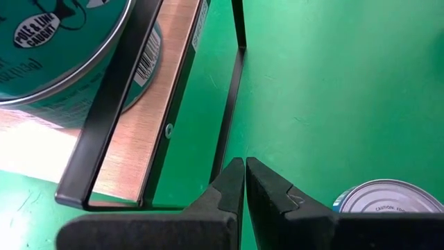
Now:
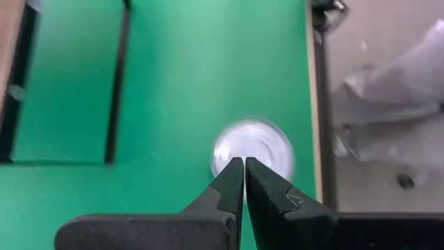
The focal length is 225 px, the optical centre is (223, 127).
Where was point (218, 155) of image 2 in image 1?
hidden
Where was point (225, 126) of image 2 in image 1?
[345, 183]
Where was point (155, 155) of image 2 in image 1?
hidden
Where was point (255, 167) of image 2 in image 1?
on the gripper
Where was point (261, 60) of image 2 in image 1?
[391, 107]
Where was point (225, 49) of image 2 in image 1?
[344, 93]
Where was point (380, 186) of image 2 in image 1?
out of view
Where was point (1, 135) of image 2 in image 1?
[151, 175]
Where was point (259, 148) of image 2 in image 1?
hidden
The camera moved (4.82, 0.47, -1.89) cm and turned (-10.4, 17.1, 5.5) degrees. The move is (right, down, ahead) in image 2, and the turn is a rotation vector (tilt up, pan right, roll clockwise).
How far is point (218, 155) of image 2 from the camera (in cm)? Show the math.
Same point in image 1: hidden, so can't triangulate
Estimated depth ≈ 22.8 cm
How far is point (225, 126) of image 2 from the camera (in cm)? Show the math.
Same point in image 1: (345, 183)
Lens distortion: small
Without the rotation = (345, 183) rotated by (10.4, -17.1, -5.5) degrees = (269, 130)
Disparity in x = 269 − 225 = 44 px
Pixels from centre = 269 − 223 = 46 px
Depth = (focal length × move right − pixels from centre × move ahead) ÷ disparity = (225 × 4.82 − 46 × (-1.89)) ÷ 44 = (1084.5 − (-86.94)) ÷ 44 = 1171.44 ÷ 44 = 26.6 cm
